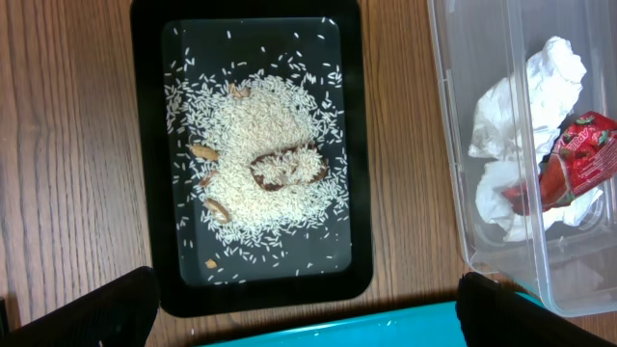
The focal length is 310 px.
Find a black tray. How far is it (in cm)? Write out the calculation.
Position in the image: (174, 25)
Edge pixels: (143, 159), (365, 146)
Size in pixels = sqrt((365 - 143)**2 + (159 - 146)**2) = 222 px
Real size ~ 20.9 cm
Distance from the camera = focal length * real size / size in pixels = 310 * 20.9 / 222 = 29.2 cm
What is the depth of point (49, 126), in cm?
27.6
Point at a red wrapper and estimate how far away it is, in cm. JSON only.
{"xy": [581, 167], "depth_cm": 30.2}
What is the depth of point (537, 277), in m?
0.237
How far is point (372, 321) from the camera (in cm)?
31.7
